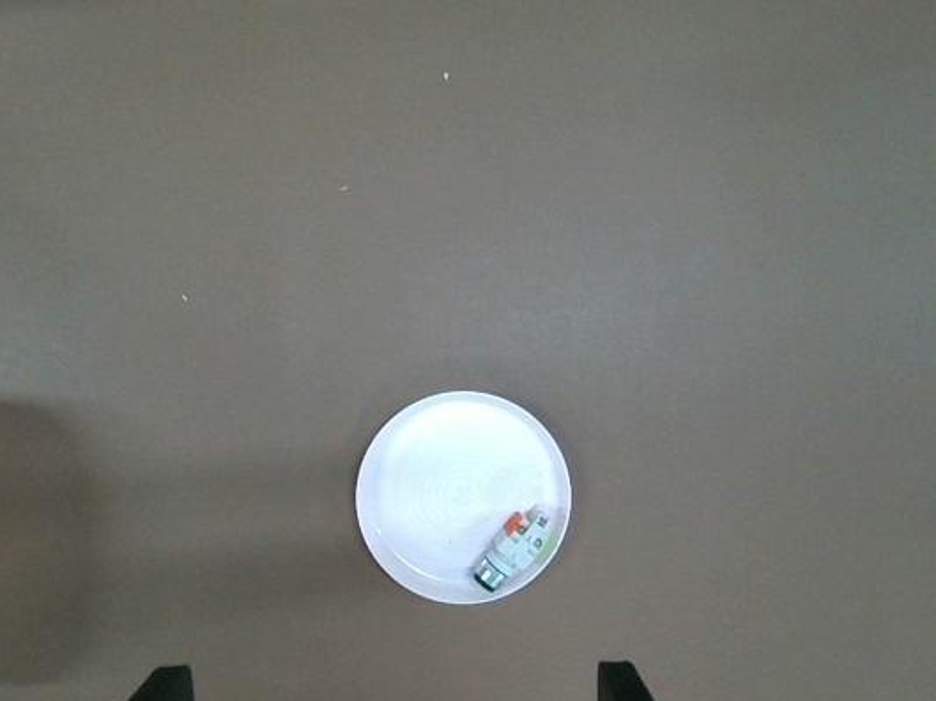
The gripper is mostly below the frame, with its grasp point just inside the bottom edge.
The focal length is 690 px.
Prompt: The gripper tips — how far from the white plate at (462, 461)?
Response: 437 mm, roughly.

